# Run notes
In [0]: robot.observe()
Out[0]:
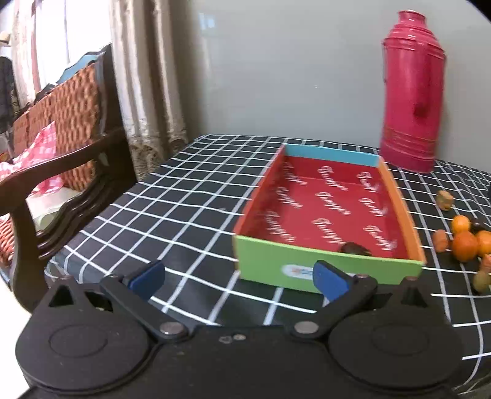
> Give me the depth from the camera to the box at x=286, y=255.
The depth of the box at x=286, y=255 is 17.4 centimeters.
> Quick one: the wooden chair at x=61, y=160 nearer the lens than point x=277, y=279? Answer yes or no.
No
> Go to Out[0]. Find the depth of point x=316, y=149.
Seen from the camera, point x=316, y=149 lies at a depth of 34.7 centimeters.
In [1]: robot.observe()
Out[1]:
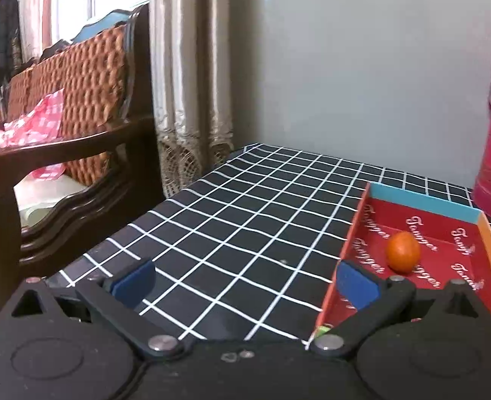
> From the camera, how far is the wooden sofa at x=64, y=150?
The distance between the lens and the wooden sofa at x=64, y=150 is 48.5 centimeters.
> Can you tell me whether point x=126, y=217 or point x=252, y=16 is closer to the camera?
Point x=126, y=217 and point x=252, y=16 differ in depth, and the closer of them is point x=252, y=16.
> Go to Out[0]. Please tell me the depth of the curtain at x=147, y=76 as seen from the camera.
Relative to the camera, the curtain at x=147, y=76 sits at a depth of 51.4 centimeters.
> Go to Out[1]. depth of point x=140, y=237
Point x=140, y=237 has a depth from the camera of 33.1 centimeters.
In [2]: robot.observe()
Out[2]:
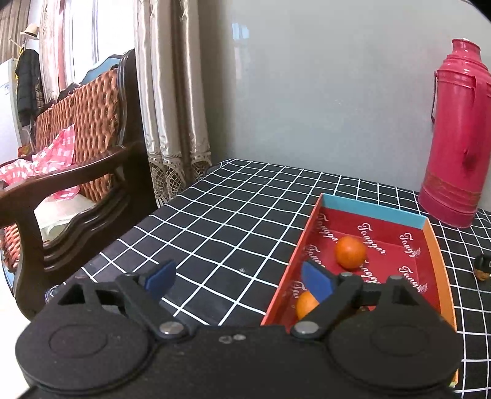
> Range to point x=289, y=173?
Point x=289, y=173 lies at roughly 51.3 centimeters from the camera.
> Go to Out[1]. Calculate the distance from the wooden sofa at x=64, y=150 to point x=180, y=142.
Measured in 3D, the distance from the wooden sofa at x=64, y=150 to point x=180, y=142 is 25.8 centimeters.
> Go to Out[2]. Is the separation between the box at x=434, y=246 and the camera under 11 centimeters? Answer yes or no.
No
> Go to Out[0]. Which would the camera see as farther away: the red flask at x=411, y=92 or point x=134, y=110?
Of the two, the red flask at x=411, y=92 and point x=134, y=110, the farther is point x=134, y=110.
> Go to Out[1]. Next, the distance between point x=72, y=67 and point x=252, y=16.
The segment joining point x=72, y=67 and point x=252, y=16 has a length of 66.8 centimeters.
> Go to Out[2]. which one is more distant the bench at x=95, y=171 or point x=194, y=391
Given the bench at x=95, y=171 and point x=194, y=391, the farther one from the lens is the bench at x=95, y=171.
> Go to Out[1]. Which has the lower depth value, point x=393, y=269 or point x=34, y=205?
Comparing point x=393, y=269 and point x=34, y=205, the smaller distance from the camera belongs to point x=393, y=269.
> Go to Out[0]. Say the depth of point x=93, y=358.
As far as I can tell, point x=93, y=358 is 4.0 centimeters from the camera.
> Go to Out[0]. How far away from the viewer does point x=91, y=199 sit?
From the lens, point x=91, y=199 is about 61.7 centimeters away.
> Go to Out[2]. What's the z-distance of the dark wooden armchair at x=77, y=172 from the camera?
Relative to the camera, the dark wooden armchair at x=77, y=172 sits at a depth of 46.0 centimeters.
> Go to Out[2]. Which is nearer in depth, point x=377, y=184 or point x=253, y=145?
Depth-wise, of point x=377, y=184 and point x=253, y=145, the nearer is point x=377, y=184.
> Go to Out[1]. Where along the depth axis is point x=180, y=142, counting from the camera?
The camera depth at point x=180, y=142 is 60.7 centimeters.
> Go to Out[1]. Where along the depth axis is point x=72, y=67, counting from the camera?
Point x=72, y=67 is at a depth of 78.2 centimeters.
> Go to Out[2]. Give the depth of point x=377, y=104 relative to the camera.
Measured from the camera, point x=377, y=104 is 40.0 centimeters away.
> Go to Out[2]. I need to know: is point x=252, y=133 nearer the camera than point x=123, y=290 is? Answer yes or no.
No
